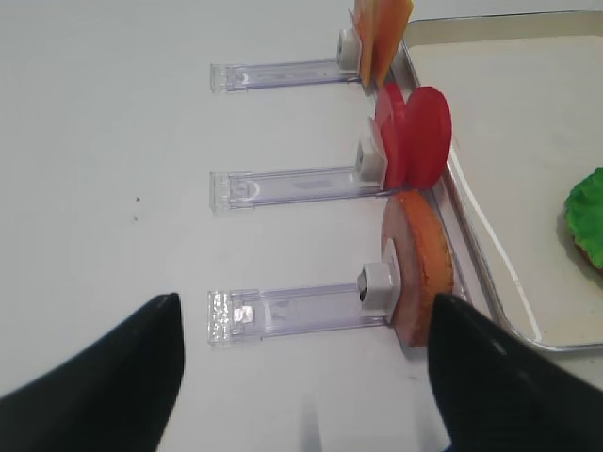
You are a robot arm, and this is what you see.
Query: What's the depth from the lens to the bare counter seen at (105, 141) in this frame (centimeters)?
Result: around 43.0 centimeters
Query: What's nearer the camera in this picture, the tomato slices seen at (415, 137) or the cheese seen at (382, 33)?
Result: the tomato slices
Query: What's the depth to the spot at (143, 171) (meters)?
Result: around 0.409 meters
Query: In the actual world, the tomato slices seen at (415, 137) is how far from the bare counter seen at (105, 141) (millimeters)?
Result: around 280 millimeters
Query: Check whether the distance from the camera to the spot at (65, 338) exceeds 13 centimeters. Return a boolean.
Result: true
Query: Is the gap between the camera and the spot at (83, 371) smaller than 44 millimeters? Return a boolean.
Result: false
